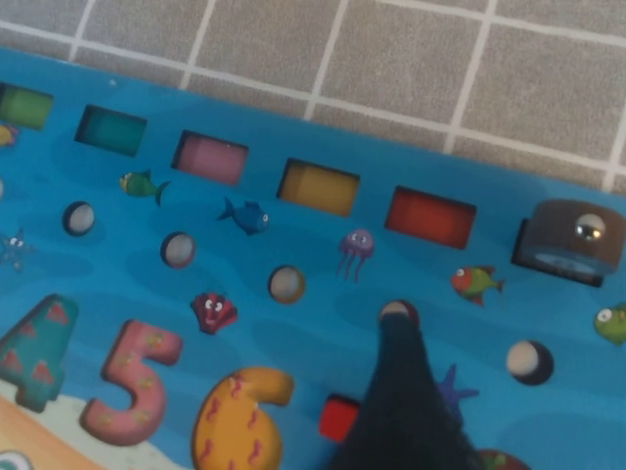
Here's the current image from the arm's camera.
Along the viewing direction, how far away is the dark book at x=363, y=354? I can't answer that: there isn't a dark book in the photo.
